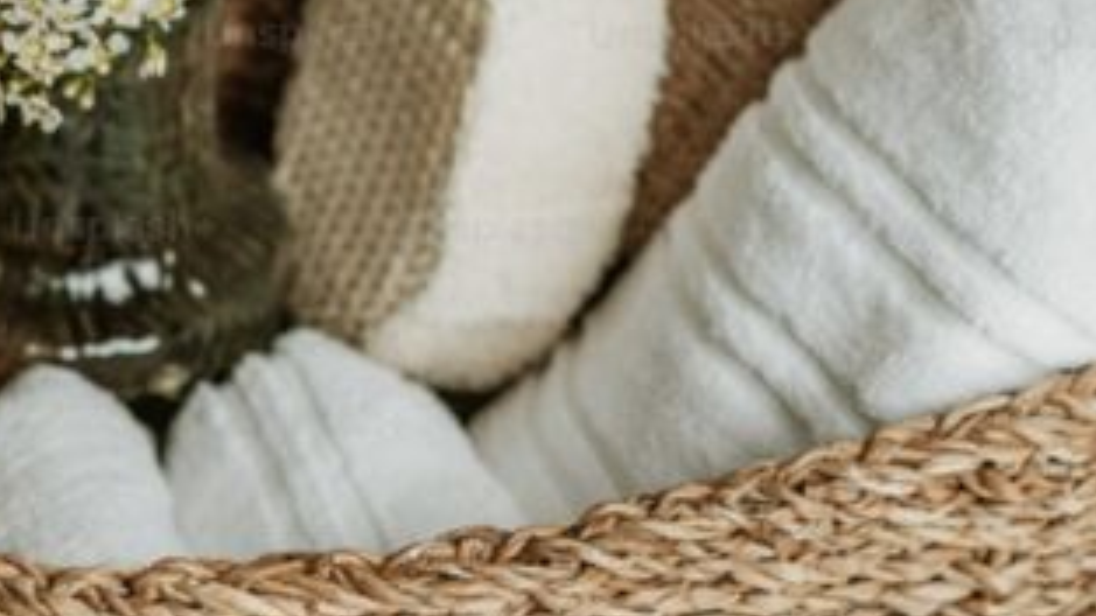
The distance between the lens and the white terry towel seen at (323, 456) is 104.6 centimeters.
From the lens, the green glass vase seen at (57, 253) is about 107.5 centimeters away.
